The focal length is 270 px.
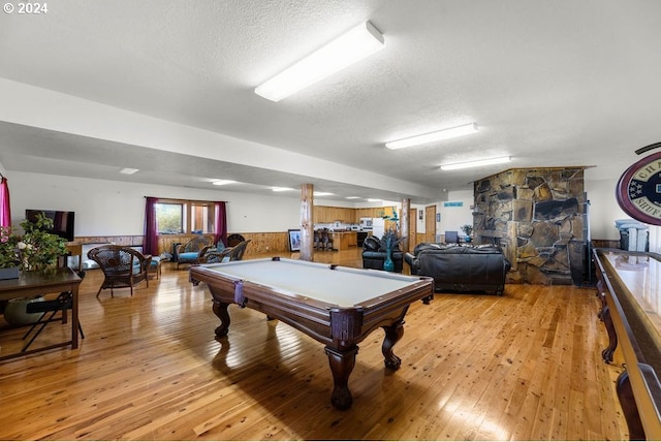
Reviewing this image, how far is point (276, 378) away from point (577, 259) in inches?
243

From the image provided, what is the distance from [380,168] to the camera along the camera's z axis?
5.57 m

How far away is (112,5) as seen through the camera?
4.55 ft

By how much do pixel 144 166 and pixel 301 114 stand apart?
8.63ft

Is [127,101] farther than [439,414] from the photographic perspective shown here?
Yes

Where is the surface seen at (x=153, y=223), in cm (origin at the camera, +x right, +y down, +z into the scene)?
(-521, 8, 797)

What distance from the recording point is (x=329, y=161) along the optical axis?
494 centimetres

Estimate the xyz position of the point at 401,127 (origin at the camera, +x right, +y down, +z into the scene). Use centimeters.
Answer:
(83, -110, 319)

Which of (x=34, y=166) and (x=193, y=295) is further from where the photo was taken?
(x=34, y=166)

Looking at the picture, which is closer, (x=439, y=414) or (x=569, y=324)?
(x=439, y=414)

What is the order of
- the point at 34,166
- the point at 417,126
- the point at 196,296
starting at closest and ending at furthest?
the point at 417,126, the point at 196,296, the point at 34,166

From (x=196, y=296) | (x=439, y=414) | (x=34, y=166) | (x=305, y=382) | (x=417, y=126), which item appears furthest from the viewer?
(x=34, y=166)

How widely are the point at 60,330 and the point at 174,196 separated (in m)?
6.09

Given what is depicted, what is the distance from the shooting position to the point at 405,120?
9.73 feet

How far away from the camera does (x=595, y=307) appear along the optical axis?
4.07m

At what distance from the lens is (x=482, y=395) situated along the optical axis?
6.62ft

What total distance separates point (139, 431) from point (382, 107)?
3070 millimetres

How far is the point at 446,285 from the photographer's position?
4.83 m

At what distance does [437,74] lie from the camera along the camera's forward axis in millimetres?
2053

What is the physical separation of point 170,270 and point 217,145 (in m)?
4.90

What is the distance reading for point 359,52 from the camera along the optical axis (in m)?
1.67

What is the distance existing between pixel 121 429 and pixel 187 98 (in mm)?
2506

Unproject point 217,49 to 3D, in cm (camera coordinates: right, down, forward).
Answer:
(-73, -110, 174)
